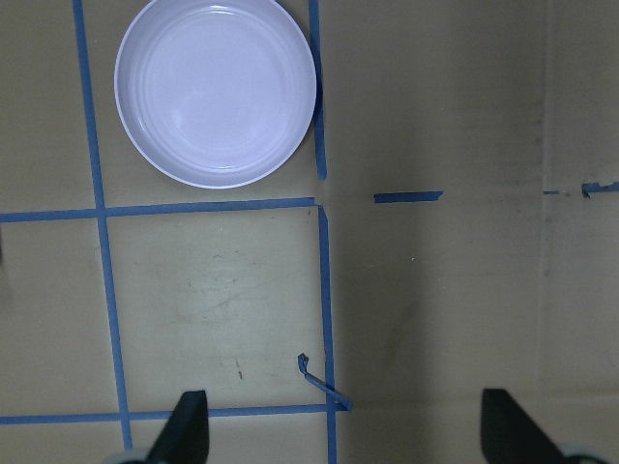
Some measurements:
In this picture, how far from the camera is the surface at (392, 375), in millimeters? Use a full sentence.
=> The estimated depth of the surface at (392, 375) from the camera is 516 mm.
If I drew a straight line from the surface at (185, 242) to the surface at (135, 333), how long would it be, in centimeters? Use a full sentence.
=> As the crow flies, the surface at (185, 242) to the surface at (135, 333) is 12.2 cm.
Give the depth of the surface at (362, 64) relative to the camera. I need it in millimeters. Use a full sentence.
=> Looking through the camera, the surface at (362, 64) is about 464 mm away.
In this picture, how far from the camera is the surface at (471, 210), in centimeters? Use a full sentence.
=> In this image, the depth of the surface at (471, 210) is roughly 48.7 cm.
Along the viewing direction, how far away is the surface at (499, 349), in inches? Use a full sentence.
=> Seen from the camera, the surface at (499, 349) lies at a depth of 20.1 in.
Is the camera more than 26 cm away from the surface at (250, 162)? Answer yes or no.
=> yes
